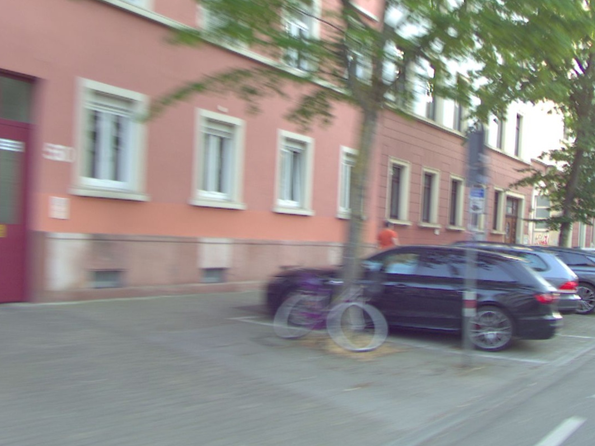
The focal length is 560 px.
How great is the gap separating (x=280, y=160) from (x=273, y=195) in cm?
80

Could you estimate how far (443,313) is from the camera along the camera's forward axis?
823cm

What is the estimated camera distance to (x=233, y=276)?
12.2 meters

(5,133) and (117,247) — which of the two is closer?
(5,133)

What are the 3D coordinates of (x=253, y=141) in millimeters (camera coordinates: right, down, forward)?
(-985, -1766, 12596)

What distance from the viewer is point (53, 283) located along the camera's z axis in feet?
29.6

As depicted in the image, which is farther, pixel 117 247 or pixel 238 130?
pixel 238 130

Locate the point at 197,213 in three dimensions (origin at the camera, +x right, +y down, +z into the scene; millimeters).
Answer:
(-2055, -184, 11397)

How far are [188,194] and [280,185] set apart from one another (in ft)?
11.6

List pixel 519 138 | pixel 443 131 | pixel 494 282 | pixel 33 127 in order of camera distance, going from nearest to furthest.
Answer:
pixel 494 282, pixel 33 127, pixel 443 131, pixel 519 138

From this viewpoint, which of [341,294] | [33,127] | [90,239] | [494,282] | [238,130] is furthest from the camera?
[238,130]

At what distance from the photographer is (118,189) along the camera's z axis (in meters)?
9.84

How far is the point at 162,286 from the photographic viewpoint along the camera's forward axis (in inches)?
420

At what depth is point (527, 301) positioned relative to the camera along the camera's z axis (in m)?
7.98

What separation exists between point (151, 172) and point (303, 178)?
4704mm

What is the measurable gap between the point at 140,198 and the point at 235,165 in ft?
8.38

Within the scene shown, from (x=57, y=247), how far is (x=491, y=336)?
6.94 meters

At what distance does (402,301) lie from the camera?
8401 mm

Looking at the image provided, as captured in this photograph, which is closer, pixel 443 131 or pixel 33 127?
pixel 33 127

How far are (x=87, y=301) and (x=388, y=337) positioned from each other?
5025 mm

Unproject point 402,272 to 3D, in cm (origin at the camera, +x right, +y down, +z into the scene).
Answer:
(160, 73, 851)

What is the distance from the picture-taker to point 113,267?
32.4 feet

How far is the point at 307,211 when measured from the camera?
14.0 meters
